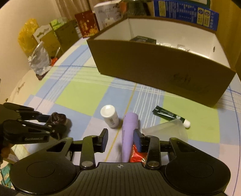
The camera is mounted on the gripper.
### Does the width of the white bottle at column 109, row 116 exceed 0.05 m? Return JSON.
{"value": false}

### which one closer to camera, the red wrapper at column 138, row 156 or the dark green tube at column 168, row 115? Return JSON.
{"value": "red wrapper"}

